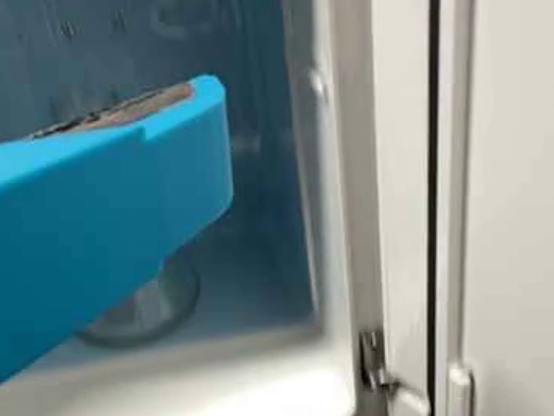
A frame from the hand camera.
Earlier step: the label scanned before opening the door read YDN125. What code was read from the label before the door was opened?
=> YDN125
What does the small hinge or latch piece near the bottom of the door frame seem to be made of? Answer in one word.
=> Metal
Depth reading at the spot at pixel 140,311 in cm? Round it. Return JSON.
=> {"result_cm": 44}
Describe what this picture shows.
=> A blue gripper finger reaches in from the left in front of an open, pale-framed compartment with a bluish interior, where a clear round object sits near the bottom.
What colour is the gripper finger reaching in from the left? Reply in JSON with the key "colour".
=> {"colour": "blue"}
